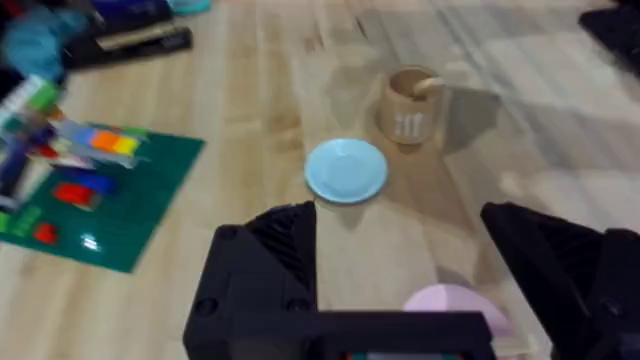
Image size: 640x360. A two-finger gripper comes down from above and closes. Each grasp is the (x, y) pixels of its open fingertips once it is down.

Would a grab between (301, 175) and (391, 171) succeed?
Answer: Yes

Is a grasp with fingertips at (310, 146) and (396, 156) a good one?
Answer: No

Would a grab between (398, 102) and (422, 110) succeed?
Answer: No

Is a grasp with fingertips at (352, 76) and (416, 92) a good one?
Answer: No

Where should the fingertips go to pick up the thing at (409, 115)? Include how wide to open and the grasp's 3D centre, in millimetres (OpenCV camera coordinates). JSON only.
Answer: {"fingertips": [[369, 103], [449, 110]], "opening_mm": 80, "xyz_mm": [94, -78, 373]}

